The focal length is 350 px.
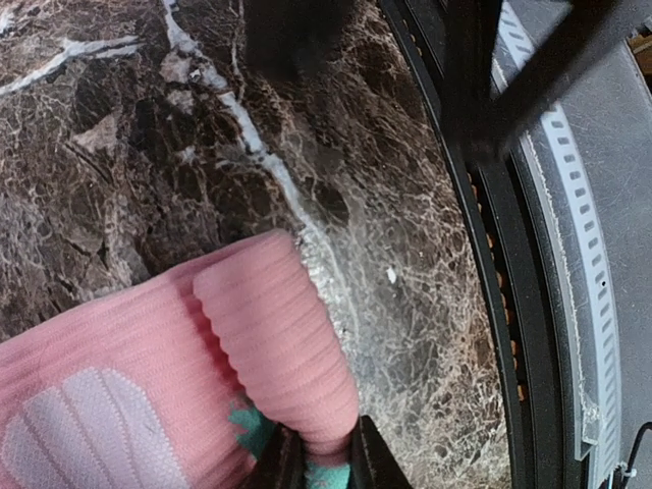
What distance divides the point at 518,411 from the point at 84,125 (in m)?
0.210

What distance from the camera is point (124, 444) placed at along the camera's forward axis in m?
0.069

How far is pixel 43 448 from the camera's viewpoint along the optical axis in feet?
0.197

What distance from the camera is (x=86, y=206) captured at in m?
0.088

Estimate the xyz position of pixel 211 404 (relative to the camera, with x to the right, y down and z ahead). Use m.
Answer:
(-0.027, 0.040, 0.080)

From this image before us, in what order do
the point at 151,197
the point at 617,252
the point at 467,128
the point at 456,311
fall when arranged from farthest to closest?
the point at 617,252 → the point at 456,311 → the point at 151,197 → the point at 467,128

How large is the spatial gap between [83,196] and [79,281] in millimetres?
25

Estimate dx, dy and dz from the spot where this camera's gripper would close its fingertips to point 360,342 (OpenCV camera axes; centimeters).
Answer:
(1.1, -2.2, 1.9)

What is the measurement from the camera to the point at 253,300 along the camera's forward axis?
75 mm

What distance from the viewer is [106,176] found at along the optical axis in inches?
3.59

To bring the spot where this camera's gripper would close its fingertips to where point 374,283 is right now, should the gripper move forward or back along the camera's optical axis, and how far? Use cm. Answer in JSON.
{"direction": "forward", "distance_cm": 2.4}

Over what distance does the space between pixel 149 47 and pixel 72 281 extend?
0.272 ft

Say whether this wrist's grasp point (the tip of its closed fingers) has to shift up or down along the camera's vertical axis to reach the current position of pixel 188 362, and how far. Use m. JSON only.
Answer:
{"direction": "up", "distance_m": 0.025}

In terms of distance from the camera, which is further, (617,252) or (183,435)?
(617,252)

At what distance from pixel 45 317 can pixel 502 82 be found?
22.6cm

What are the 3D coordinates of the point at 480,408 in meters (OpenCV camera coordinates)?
(0.069, 0.068, 0.126)

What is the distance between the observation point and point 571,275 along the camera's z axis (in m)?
0.154

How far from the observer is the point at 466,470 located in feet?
0.393

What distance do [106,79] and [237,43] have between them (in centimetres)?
4.9

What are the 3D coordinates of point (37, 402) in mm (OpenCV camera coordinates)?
(-72, 40, 63)

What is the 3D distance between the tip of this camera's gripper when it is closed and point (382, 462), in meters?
0.029

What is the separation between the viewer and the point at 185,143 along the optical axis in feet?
0.332

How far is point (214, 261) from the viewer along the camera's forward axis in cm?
9.1

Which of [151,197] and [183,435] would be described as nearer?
[183,435]

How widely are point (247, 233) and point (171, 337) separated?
0.127 feet

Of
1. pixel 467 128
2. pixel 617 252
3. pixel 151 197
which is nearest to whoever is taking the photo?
pixel 467 128

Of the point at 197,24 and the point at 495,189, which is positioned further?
the point at 495,189
